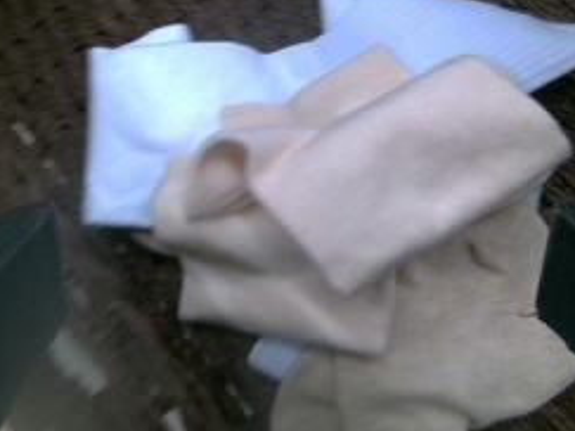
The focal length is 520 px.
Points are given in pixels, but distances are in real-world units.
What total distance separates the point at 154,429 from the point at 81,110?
150mm

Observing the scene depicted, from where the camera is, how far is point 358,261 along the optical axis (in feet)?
0.51

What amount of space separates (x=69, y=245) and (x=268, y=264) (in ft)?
0.23

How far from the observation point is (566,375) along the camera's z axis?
0.573 ft

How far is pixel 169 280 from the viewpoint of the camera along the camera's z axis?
0.21 m

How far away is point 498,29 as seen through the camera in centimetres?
18.3

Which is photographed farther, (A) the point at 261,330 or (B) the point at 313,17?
(B) the point at 313,17

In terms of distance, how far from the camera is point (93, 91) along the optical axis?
0.21 m

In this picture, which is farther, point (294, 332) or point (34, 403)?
point (294, 332)

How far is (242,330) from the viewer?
8.06 inches

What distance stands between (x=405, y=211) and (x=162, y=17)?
15.2cm

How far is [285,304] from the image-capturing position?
7.07 inches

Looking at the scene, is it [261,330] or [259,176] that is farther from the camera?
[261,330]

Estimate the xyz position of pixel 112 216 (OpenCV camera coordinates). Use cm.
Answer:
(-6.6, 0.0, 19.1)

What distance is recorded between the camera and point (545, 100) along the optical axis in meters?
0.21

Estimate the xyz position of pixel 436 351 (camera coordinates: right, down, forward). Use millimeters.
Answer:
(49, 45, 177)
